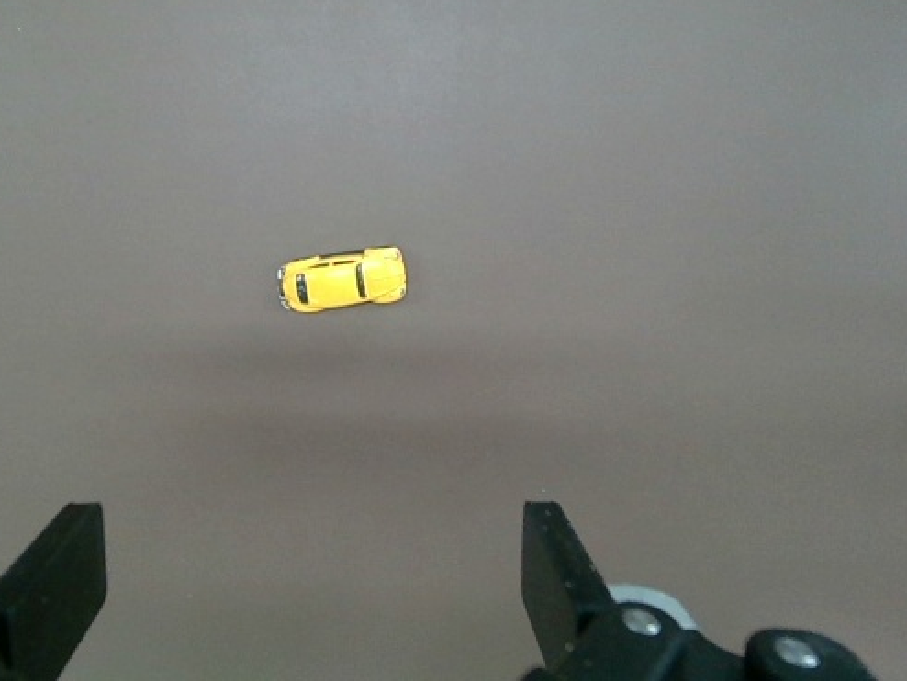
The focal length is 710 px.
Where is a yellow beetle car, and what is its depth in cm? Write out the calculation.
Location: (331, 281)
Endpoints: (280, 288), (404, 272)
Size in pixels = sqrt((404 - 280)^2 + (288 - 272)^2) = 125 px
True size: about 10.6 cm
Distance from the camera = focal length * true size / size in pixels = 710 * 10.6 / 125 = 60.2 cm
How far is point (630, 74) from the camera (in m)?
0.598
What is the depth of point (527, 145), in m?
0.607
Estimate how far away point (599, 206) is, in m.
0.611
